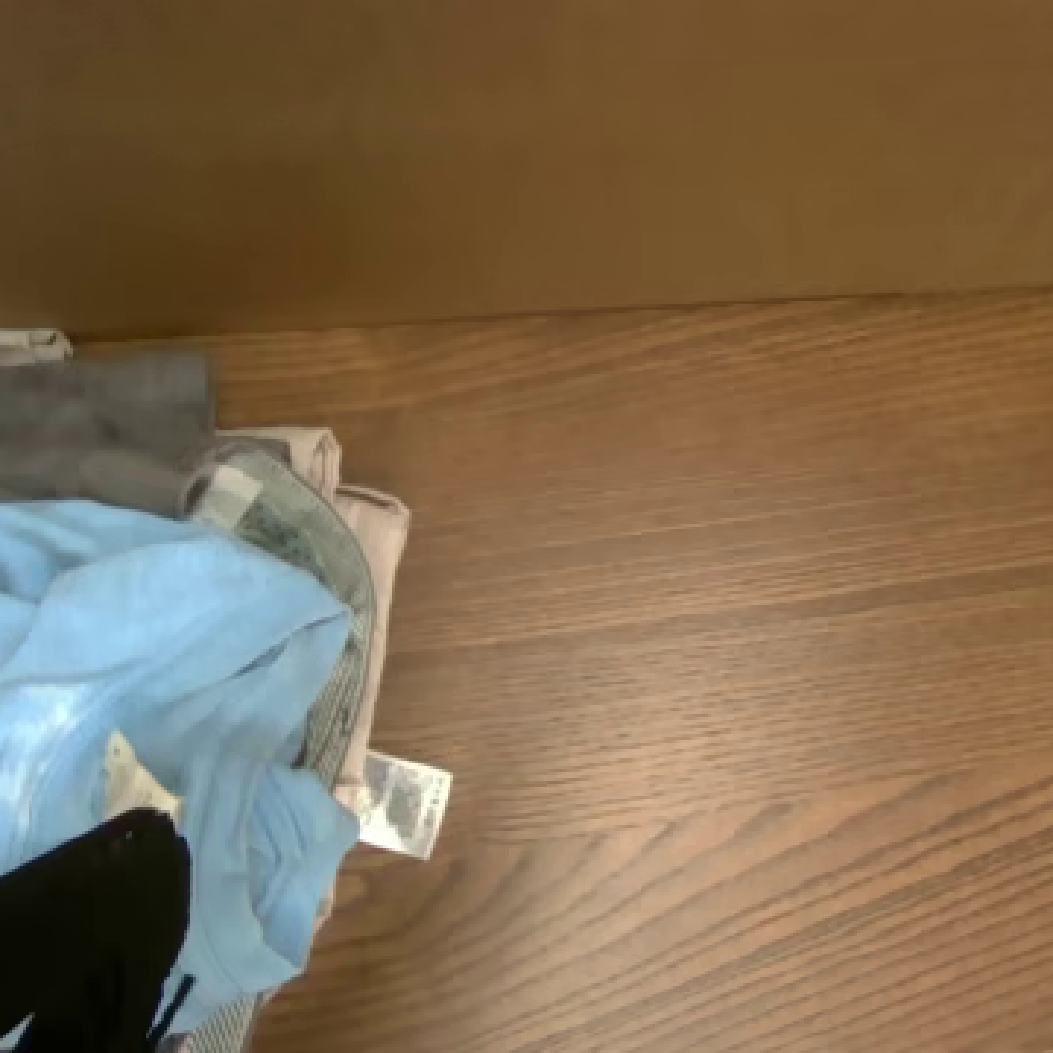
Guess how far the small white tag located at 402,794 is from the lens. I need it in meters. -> 0.398
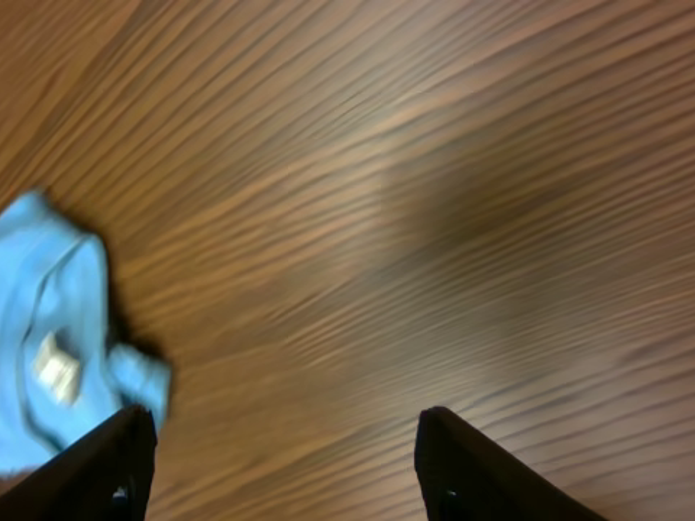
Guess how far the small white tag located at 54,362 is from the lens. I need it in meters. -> 0.287
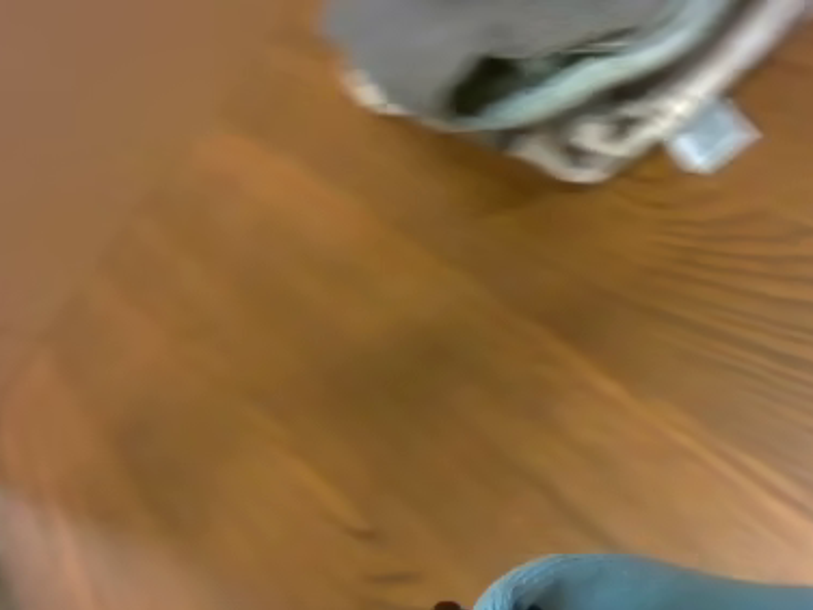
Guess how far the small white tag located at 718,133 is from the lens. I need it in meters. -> 0.411
